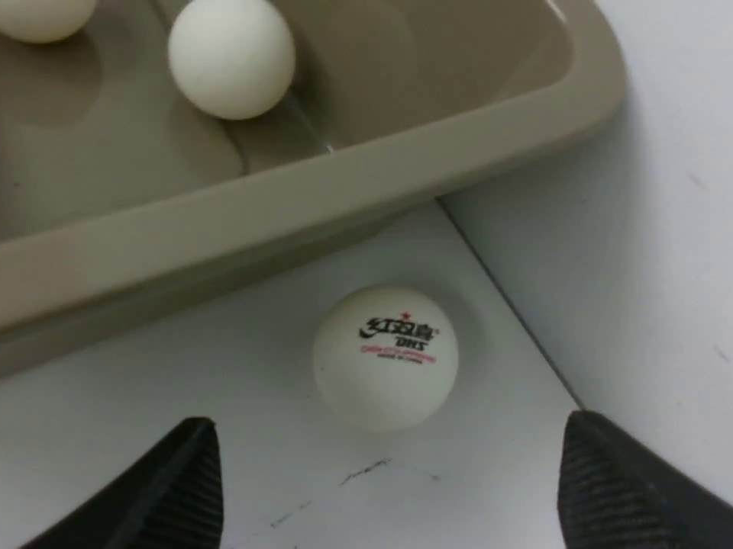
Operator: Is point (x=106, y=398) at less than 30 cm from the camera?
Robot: yes
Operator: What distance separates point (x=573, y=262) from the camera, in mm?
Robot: 215 mm
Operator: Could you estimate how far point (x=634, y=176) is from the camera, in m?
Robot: 0.186 m
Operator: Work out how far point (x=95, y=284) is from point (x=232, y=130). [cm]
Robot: 14.7 cm
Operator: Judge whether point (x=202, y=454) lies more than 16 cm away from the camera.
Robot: no
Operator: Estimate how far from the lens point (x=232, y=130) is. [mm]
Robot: 242 mm
